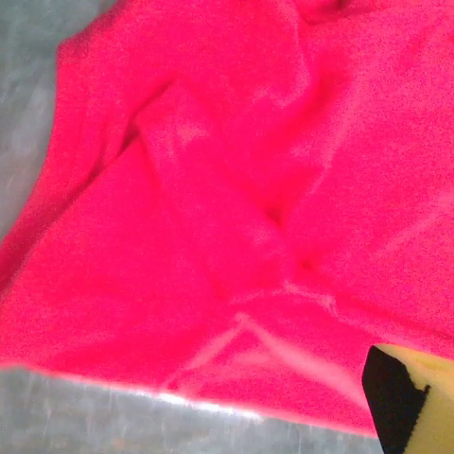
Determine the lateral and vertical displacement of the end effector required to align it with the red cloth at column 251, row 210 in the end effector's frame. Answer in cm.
4.7 centimeters to the right / 2.2 centimeters down.
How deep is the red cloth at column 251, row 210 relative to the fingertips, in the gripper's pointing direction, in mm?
153 millimeters.
